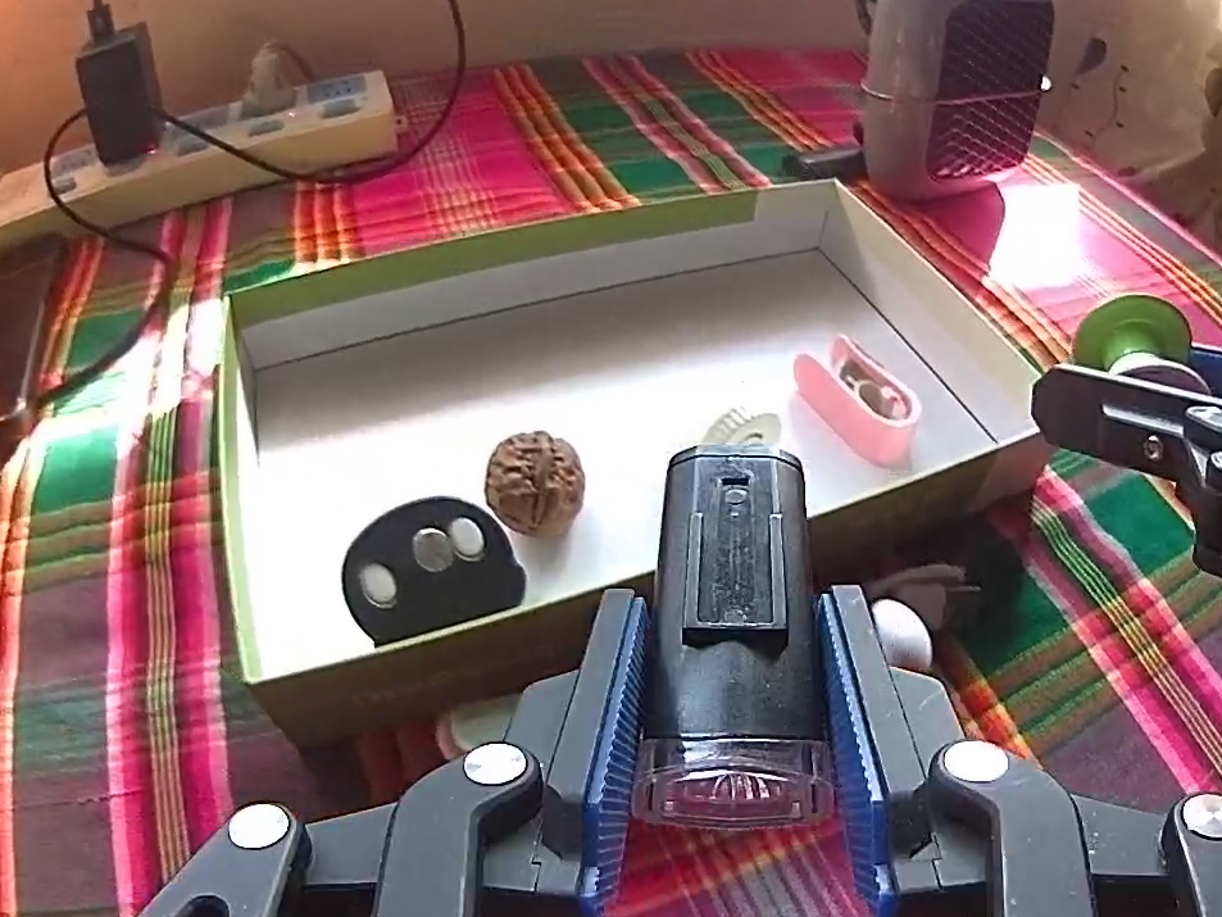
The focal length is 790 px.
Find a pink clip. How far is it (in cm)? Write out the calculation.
Pixel: (839, 386)
Edge pixels: (821, 360), (908, 447)
Size in pixels = sqrt((908 - 821)^2 + (447 - 360)^2) = 123 px
Physical size ≈ 4.0 cm
Depth = focal length * physical size / size in pixels = 790 * 4.0 / 123 = 25.7 cm
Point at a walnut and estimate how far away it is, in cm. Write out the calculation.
Pixel: (532, 472)
Edge pixels: (534, 432), (534, 535)
Size in pixels = 535 - 432 = 103 px
Physical size ≈ 2.8 cm
Depth = focal length * physical size / size in pixels = 790 * 2.8 / 103 = 21.5 cm
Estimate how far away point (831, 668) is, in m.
0.101
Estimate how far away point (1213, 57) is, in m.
0.600
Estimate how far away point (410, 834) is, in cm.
6.4
